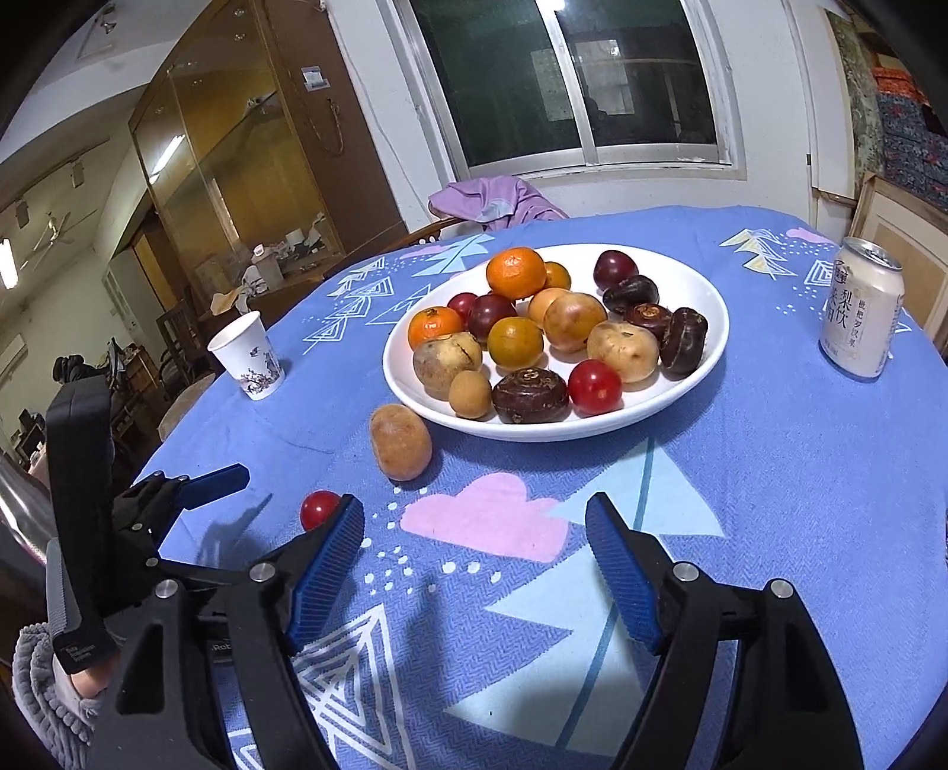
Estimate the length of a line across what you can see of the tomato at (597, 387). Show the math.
Real span ≈ 3.0 cm
Endpoints: (567, 387), (622, 387)
Apparent span = 622 − 567 = 55 px
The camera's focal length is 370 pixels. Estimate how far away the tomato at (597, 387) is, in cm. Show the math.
Depth = focal length × real span ÷ apparent span = 370 × 3.0 ÷ 55 = 20.2 cm
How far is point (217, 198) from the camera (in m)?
1.125
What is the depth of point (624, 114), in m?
0.943
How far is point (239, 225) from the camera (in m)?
1.264
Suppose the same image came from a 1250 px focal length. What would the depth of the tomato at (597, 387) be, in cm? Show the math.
Depth = focal length × real span ÷ apparent span = 1250 × 3.0 ÷ 55 = 68.2 cm
